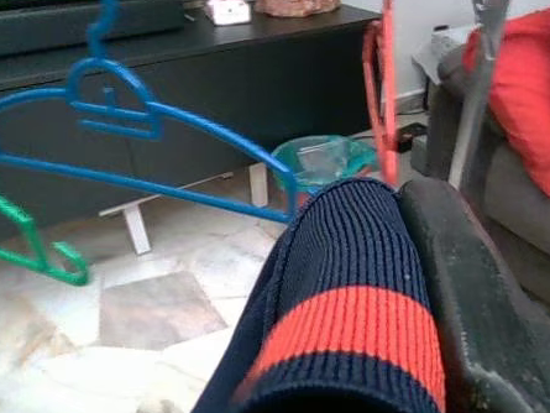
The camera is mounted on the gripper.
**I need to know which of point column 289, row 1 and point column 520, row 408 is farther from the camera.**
Point column 289, row 1 is more distant.

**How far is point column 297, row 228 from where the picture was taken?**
Close to 9.2 centimeters.

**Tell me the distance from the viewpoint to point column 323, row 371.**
7.5 centimeters or so.

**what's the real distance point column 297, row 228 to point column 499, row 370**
4.2 centimeters

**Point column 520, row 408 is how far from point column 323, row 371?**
I'd say 3.3 centimeters.

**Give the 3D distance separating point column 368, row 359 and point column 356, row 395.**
roughly 0.6 centimeters

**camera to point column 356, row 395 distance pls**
It's about 7.2 centimeters away.

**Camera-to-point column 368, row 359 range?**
About 7.6 centimeters from the camera.

